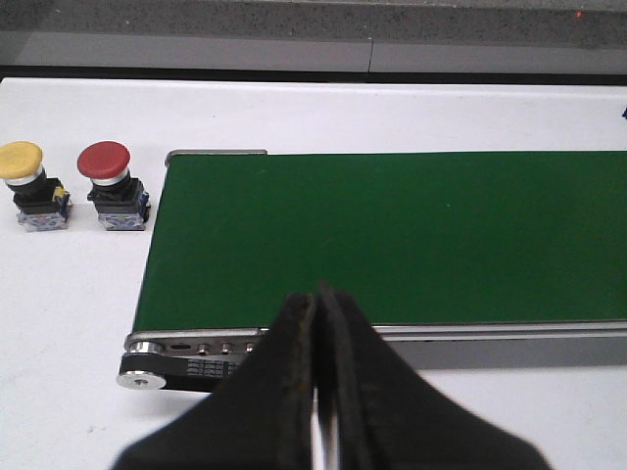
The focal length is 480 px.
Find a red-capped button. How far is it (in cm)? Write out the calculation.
Pixel: (103, 161)
Edge pixels: (77, 160), (129, 160)
Size in the image = 129 - 77 = 52 px
Actual size ≈ 3.8 cm
Depth = focal length · actual size / size in the image = 480 · 3.8 / 52 = 35.1 cm
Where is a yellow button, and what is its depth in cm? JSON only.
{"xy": [21, 157], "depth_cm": 36.6}
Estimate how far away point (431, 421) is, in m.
0.064
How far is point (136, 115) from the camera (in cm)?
51.1
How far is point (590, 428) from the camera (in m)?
0.323
